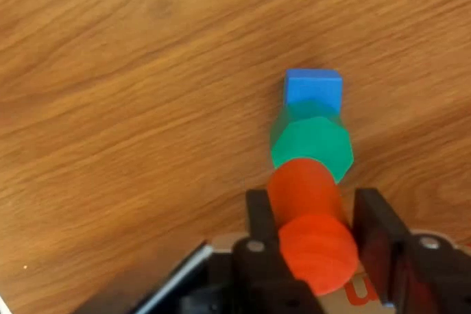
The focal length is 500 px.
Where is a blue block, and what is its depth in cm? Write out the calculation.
Pixel: (311, 83)
Opposite edges: (285, 84), (341, 92)
Apparent size = √((341 − 285)² + (92 − 84)²) = 57 px
True size ≈ 3.0 cm
Distance = focal length × true size / apparent size = 500 × 3.0 / 57 = 26.3 cm
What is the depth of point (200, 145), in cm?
33.2
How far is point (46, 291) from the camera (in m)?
0.385
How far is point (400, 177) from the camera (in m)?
0.329
